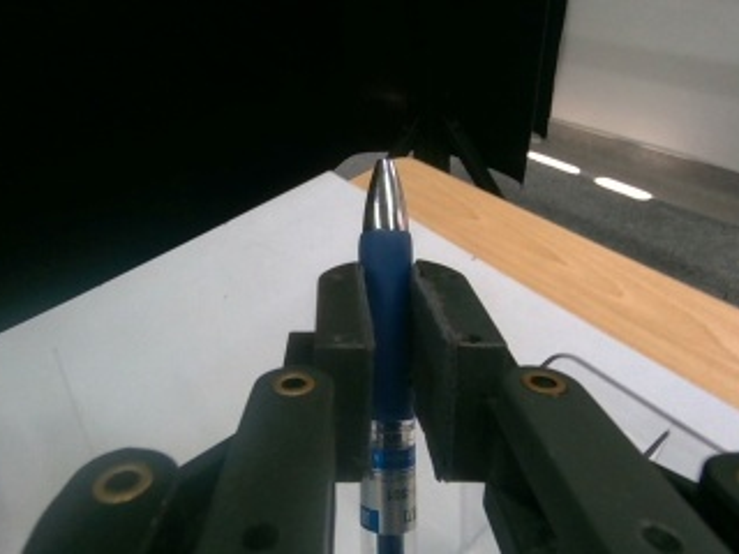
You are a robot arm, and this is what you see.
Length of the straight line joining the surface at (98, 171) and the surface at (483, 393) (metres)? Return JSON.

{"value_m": 0.883}

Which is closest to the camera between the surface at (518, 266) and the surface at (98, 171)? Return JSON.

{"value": "surface at (518, 266)"}

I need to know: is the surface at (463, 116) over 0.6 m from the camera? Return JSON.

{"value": true}

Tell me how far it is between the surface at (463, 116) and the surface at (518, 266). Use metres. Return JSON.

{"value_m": 1.094}

